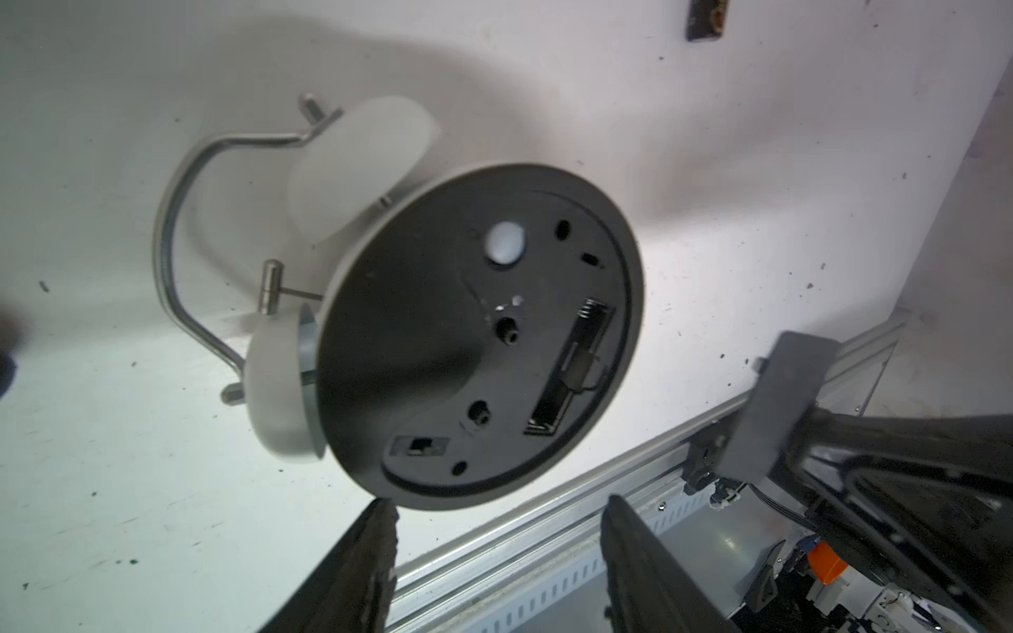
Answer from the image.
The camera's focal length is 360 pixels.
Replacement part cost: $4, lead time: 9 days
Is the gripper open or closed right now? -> Open, fingers apart
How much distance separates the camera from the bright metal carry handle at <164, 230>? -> 0.110 m
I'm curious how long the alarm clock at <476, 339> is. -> 0.170 m
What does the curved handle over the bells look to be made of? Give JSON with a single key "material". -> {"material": "metal"}
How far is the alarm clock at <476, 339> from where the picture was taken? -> 0.112 m
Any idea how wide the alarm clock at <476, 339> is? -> 0.087 m
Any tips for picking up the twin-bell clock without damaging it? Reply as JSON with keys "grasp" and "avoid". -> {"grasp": "hold the round body by its rim with a gentle, even grip", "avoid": "squeezing the bells or pressing on the parts on the back"}
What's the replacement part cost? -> The replacement part costs $4.
